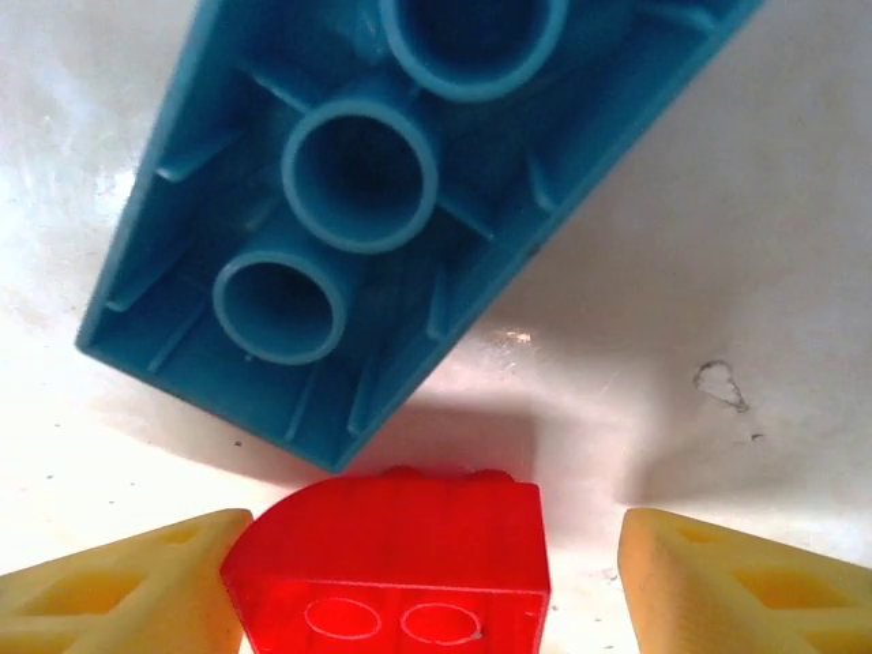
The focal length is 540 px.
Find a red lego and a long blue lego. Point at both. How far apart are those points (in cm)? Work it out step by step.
Red lego: pixel (403, 562), depth ≈ 7.4 cm
Long blue lego: pixel (361, 162), depth ≈ 6.2 cm
Gap across the image ≈ 5.1 cm
Depth gap = 7.4 - 6.2 = 1.2 cm
Total distance = sqrt(gap across the image^2 + depth gap^2) = sqrt(5.1^2 + 1.2^2) = 5.2 cm
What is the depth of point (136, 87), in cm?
6.3
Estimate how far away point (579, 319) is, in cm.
7.7
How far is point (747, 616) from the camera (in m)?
0.059
